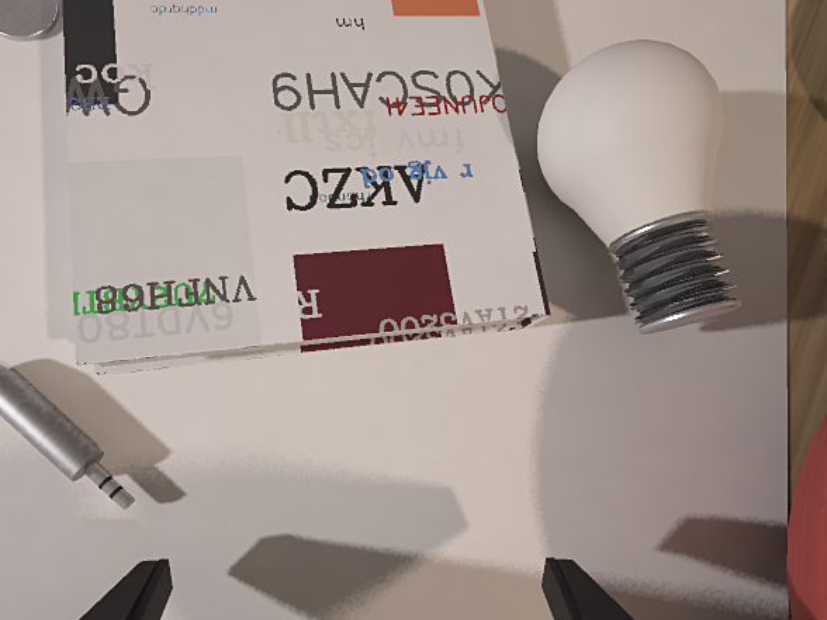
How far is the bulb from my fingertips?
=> 119 millimeters.
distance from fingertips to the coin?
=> 179 millimeters.
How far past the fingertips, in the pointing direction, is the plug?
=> 16 millimeters.
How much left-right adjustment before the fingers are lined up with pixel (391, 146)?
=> Right by 10 millimeters.
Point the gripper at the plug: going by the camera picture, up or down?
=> Up.
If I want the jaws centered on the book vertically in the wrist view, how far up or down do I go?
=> Up by 82 millimeters.
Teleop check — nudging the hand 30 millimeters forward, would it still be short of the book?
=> Yes.
